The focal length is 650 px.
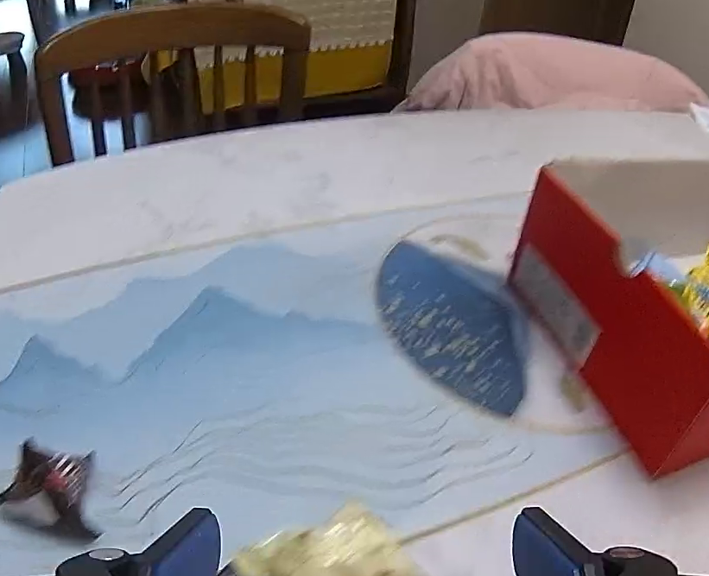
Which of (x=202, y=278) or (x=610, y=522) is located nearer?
(x=610, y=522)

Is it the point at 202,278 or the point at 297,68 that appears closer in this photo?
the point at 202,278

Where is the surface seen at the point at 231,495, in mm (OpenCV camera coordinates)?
(-69, 113, 340)

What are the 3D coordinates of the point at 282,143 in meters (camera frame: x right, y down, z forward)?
(-0.073, -0.149, 0.652)

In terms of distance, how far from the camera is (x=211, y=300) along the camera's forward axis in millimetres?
461

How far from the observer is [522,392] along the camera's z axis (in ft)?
1.383

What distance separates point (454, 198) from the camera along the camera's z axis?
60.2 centimetres

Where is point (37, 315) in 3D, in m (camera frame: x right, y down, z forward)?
(-0.231, 0.015, 0.433)

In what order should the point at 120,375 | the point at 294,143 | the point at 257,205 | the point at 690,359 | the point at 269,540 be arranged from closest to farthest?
the point at 269,540 < the point at 690,359 < the point at 120,375 < the point at 257,205 < the point at 294,143

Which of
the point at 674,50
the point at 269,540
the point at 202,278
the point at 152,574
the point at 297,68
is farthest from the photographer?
the point at 674,50

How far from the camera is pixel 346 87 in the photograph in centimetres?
216.9

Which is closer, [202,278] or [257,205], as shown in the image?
[202,278]

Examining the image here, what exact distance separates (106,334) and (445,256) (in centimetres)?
27.3

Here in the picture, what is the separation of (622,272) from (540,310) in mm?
102

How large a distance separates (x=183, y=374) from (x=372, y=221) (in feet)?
0.745

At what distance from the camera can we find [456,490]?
357 mm

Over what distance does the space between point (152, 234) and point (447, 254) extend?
0.801 feet

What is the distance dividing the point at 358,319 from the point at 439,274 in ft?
0.284

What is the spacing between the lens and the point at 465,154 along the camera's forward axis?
2.223 feet

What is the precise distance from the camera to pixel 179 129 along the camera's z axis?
2.158 metres

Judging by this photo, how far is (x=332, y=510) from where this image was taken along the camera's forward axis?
1.111 feet

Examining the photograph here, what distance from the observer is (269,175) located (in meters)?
0.600

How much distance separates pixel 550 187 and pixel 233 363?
9.74 inches
